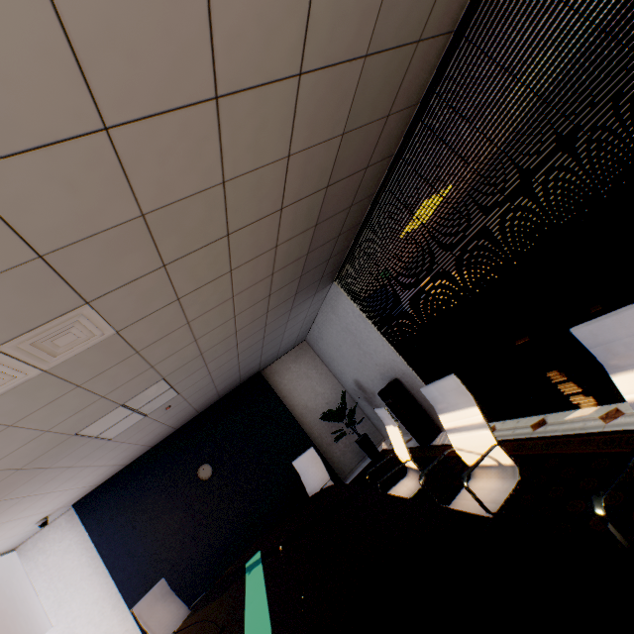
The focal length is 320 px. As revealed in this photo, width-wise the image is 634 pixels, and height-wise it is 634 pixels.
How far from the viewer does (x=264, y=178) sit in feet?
7.00

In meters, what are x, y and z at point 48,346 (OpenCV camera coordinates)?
(-1.72, 0.19, 2.02)

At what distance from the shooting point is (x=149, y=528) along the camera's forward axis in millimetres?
5684

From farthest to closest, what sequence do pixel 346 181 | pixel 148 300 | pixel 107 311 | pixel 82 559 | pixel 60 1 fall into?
pixel 82 559 → pixel 346 181 → pixel 148 300 → pixel 107 311 → pixel 60 1

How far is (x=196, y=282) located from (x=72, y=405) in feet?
5.36

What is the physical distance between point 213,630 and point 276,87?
4032 millimetres

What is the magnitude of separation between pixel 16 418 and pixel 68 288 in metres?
1.46

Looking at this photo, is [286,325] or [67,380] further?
[286,325]

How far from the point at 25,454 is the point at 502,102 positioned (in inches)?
196

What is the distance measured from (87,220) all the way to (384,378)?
5.13 meters

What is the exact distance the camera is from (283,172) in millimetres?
2217

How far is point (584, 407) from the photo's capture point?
3.03 metres

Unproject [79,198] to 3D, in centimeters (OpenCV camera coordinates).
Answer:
(-106, -53, 142)

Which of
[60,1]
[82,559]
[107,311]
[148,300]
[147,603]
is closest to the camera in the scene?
[60,1]

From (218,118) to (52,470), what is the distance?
4400 mm

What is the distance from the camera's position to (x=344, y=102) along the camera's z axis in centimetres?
206

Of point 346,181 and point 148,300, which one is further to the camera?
point 346,181

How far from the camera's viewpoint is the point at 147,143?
142 cm

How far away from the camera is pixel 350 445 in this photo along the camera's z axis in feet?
23.4

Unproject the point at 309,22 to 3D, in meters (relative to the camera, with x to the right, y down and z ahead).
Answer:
(-0.03, -1.37, 1.47)

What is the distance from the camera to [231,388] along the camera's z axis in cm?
673

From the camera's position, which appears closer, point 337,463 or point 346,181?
point 346,181

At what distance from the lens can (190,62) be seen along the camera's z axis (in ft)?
4.20
